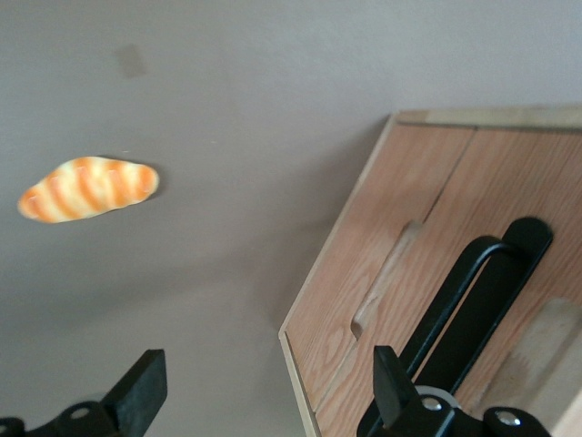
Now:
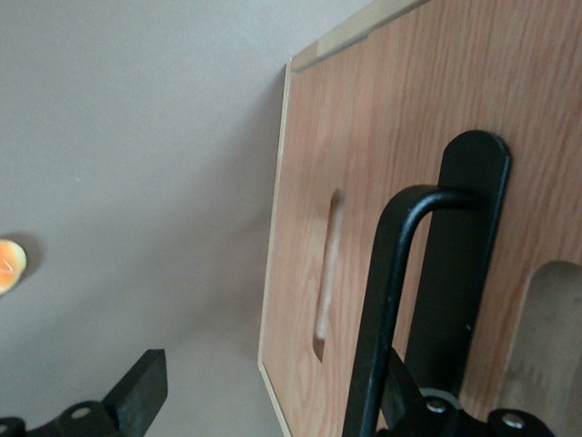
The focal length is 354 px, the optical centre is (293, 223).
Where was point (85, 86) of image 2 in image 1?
[248, 79]
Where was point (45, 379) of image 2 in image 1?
[125, 280]
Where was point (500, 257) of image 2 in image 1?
[527, 291]
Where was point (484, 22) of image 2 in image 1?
[561, 160]
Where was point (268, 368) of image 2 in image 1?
[291, 336]
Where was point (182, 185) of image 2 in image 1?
[282, 174]
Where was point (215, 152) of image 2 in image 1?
[316, 159]
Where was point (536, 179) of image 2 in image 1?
[563, 255]
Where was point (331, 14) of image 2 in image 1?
[437, 89]
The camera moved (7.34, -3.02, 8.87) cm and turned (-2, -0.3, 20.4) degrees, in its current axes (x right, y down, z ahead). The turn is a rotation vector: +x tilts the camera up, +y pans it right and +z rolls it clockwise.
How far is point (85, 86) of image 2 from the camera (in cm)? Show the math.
Same point in image 1: (248, 79)
Lens distortion: small
Corrected for the turn = (248, 79) rotated by (2, 0.3, -20.4) degrees = (199, 90)
Disparity in x = 199 − 85 = 114 px
Pixels from centre = 199 − 293 = -94 px
Depth = (focal length × move right − pixels from centre × move ahead) ÷ disparity = (354 × 7.34 − (-94) × 8.87) ÷ 114 = (2598.36 − (-833.78)) ÷ 114 = 3432.14 ÷ 114 = 30.1 cm
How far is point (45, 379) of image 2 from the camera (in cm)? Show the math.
Same point in image 1: (125, 280)
Lens distortion: small
Corrected for the turn = (125, 280) rotated by (2, 0.3, -20.4) degrees = (156, 322)
Disparity in x = 156 − 45 = 111 px
Pixels from centre = 156 − 293 = -137 px
Depth = (focal length × move right − pixels from centre × move ahead) ÷ disparity = (354 × 7.34 − (-137) × 8.87) ÷ 111 = (2598.36 − (-1215.19)) ÷ 111 = 3813.55 ÷ 111 = 34.4 cm
